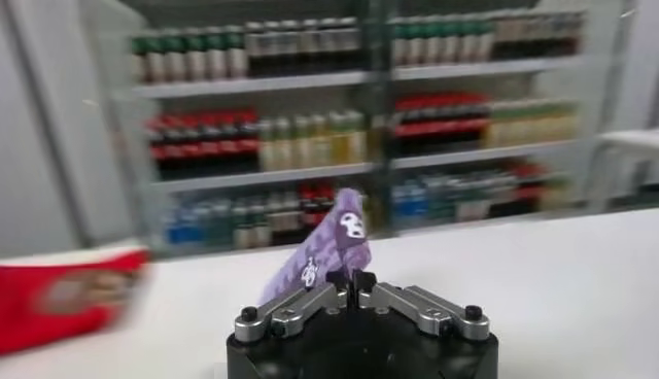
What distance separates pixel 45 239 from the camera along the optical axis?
6.391ft

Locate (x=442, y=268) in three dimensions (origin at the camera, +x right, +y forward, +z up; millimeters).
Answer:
(187, 562, -121)

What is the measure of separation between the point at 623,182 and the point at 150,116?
120.32 inches

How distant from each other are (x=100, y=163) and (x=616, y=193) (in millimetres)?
3433

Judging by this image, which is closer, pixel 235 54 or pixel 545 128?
pixel 235 54

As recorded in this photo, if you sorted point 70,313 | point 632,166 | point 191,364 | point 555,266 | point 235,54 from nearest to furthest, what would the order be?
point 191,364 → point 70,313 → point 555,266 → point 235,54 → point 632,166

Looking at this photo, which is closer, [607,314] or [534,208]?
[607,314]

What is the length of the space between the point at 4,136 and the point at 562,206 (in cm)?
281.7

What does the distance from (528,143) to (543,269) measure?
1.171m

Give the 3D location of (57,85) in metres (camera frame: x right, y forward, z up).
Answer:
(-1.392, 1.718, 0.556)

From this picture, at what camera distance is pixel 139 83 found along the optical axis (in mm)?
1236

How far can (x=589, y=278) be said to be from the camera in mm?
511

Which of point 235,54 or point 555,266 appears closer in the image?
point 555,266

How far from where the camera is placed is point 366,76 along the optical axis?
129.9 cm

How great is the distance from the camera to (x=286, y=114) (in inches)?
62.02

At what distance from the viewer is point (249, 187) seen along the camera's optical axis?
63.40 inches

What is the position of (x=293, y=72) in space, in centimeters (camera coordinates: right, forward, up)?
(-13.8, 131.3, 47.3)

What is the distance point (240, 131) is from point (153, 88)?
336 millimetres

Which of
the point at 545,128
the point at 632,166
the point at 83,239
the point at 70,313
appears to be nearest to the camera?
the point at 70,313

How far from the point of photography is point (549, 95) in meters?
1.576

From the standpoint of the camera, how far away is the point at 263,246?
1463mm

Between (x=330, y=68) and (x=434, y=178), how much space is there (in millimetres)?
688

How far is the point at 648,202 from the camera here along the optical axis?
2368 millimetres
